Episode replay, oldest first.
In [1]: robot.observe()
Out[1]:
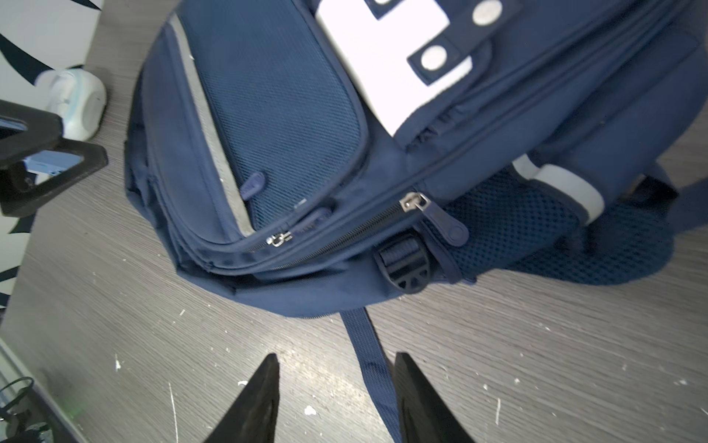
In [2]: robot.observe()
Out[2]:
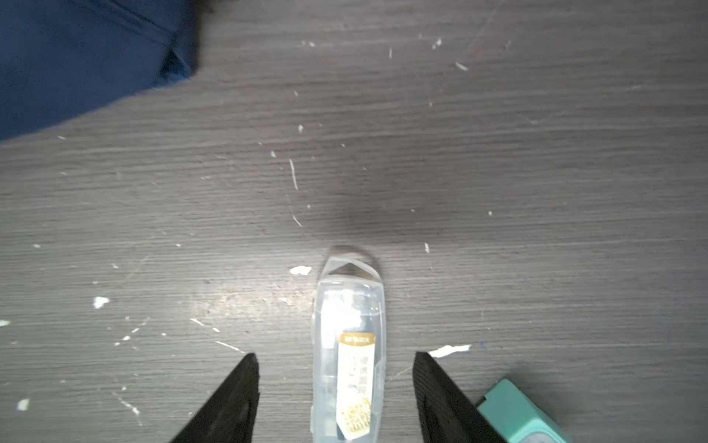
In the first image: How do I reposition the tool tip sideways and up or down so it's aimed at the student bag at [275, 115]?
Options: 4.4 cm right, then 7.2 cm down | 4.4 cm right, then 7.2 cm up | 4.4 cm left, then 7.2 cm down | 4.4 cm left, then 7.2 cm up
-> 4.4 cm left, then 7.2 cm up
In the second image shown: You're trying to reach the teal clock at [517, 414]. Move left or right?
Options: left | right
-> right
